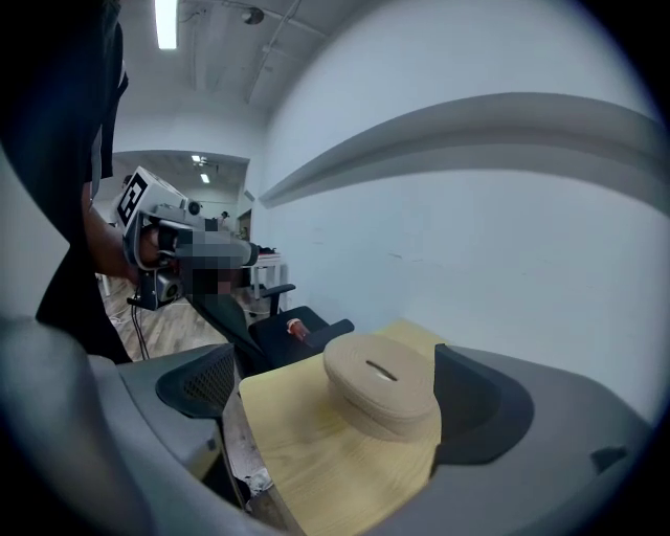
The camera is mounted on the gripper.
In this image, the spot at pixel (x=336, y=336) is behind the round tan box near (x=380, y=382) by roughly 40.9cm.
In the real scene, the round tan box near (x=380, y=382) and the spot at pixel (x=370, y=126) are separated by 77.8cm, point to point.
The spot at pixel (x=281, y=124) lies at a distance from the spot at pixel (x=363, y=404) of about 215.6cm.
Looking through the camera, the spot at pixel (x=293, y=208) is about 139.0cm away.
